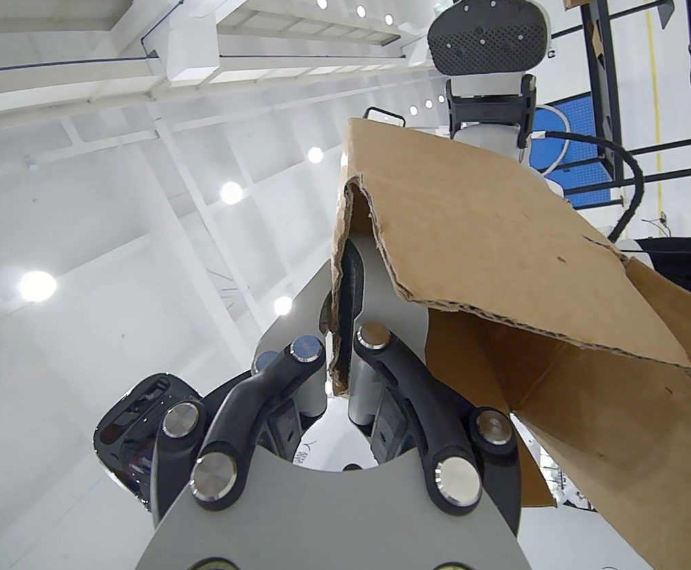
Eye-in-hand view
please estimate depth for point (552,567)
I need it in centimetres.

27.4 cm

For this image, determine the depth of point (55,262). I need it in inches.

97.6 in

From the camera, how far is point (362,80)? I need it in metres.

5.177 m

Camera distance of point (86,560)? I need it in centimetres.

274.7 cm

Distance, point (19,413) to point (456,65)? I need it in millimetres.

3486 mm

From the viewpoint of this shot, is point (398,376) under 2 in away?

No

